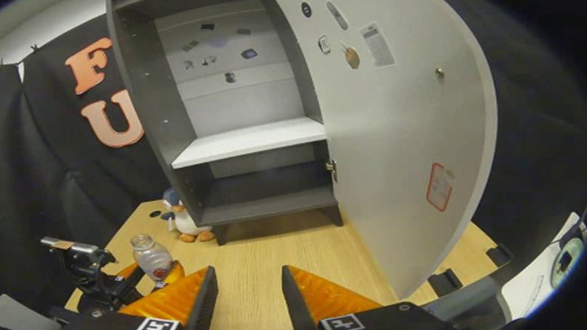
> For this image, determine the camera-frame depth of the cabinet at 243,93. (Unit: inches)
32.3 in
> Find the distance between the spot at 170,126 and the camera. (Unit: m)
0.594 m
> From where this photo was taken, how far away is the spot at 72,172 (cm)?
82.0 cm
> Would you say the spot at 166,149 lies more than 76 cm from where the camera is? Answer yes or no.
no
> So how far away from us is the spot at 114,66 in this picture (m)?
0.744 m
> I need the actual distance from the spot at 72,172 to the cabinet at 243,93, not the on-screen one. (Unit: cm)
101.0 cm
